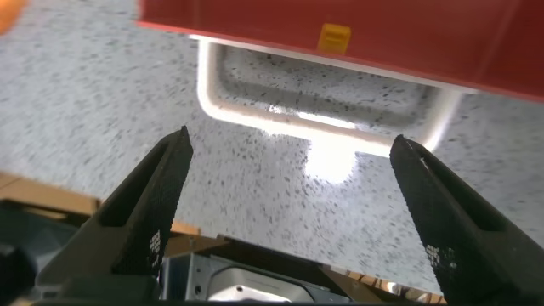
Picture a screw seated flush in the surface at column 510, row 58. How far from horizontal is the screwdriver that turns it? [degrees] 14 deg
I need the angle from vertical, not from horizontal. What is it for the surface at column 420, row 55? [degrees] 86 deg
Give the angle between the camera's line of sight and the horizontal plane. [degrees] 64 deg
